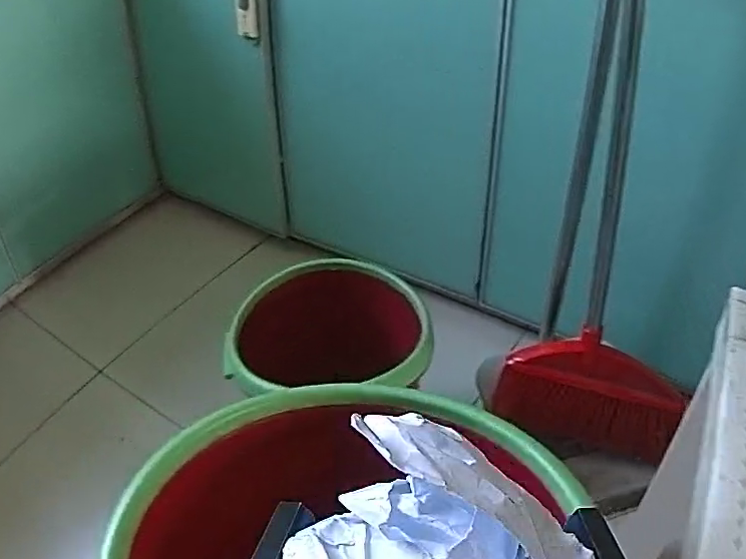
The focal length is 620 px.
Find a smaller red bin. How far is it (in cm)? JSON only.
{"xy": [329, 328], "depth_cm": 85.7}
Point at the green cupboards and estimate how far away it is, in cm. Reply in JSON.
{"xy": [387, 97], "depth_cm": 90.9}
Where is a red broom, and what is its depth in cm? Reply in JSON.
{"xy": [588, 388], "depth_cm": 81.1}
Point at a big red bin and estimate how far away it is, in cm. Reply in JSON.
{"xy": [146, 548], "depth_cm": 28.2}
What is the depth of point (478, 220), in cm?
97.4
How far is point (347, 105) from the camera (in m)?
0.954
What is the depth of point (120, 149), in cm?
121.6
